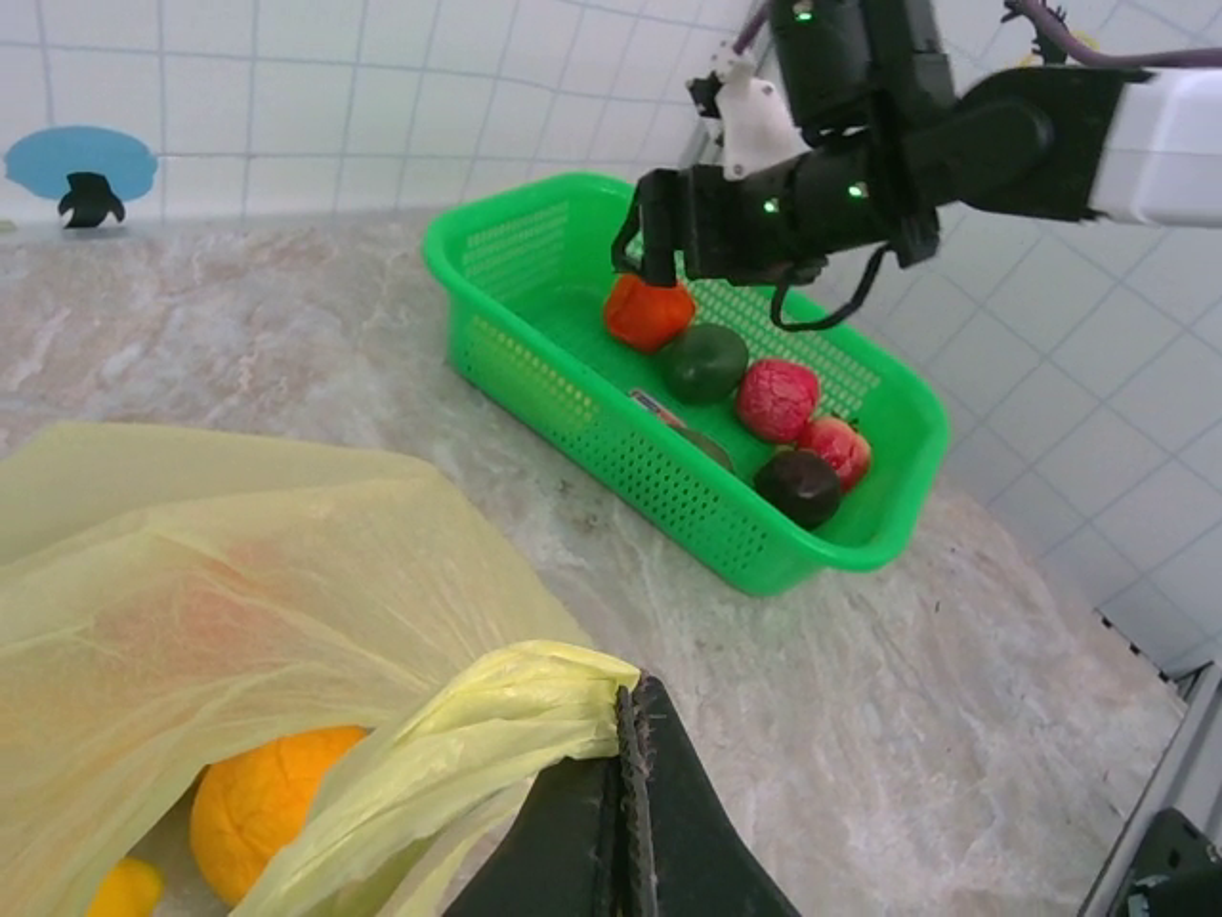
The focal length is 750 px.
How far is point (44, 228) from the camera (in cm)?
52.9
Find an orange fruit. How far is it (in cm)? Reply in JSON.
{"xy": [256, 793], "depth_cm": 26.5}
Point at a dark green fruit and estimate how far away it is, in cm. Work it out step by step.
Position in the image: (707, 362)
Endpoints: (672, 393), (737, 335)
Apparent size = √((737 - 672)² + (393 - 335)²) = 87 px
Real size ≈ 7.2 cm
Distance = focal length × real size / apparent size = 750 × 7.2 / 87 = 62.1 cm
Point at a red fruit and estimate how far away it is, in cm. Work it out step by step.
Position in the image: (778, 392)
Endpoints: (758, 434), (793, 364)
Apparent size = √((793 - 758)² + (434 - 364)²) = 78 px
Real size ≈ 6.3 cm
Distance = focal length × real size / apparent size = 750 × 6.3 / 78 = 60.6 cm
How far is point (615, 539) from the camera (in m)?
0.505
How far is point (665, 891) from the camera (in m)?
0.053
